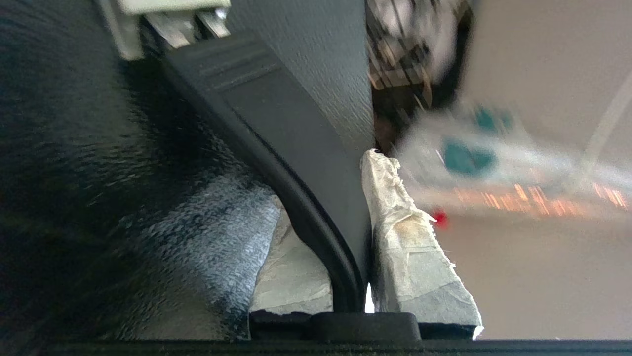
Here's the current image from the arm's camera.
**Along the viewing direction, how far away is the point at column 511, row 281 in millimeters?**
575 mm

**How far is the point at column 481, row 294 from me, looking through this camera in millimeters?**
599 mm

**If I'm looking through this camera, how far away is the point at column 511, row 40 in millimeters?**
654 mm

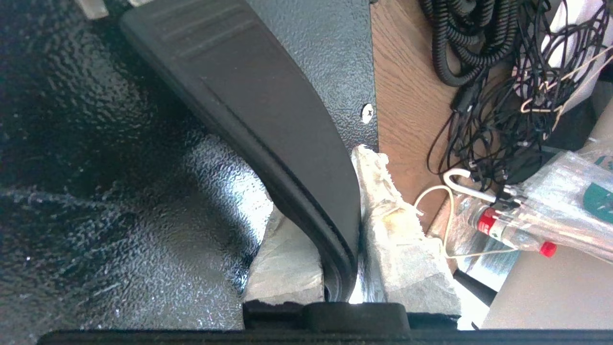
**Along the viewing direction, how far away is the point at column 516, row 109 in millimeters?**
686 mm

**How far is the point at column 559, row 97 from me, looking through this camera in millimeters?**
687 mm

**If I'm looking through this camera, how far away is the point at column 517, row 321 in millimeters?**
660 mm

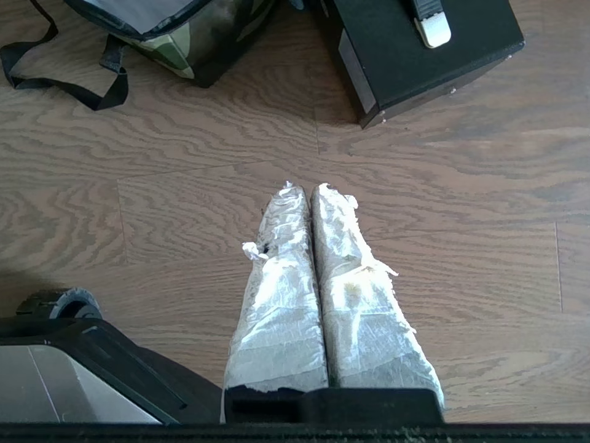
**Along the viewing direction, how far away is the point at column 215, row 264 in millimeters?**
583 mm

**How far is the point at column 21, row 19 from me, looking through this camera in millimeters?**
556 mm

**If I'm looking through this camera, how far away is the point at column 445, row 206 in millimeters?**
578 mm

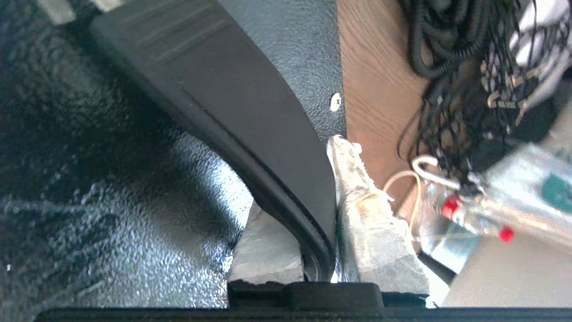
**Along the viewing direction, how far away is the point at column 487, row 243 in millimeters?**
690 mm

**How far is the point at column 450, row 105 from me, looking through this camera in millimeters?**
644 mm

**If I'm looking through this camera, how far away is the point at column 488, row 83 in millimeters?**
642 mm

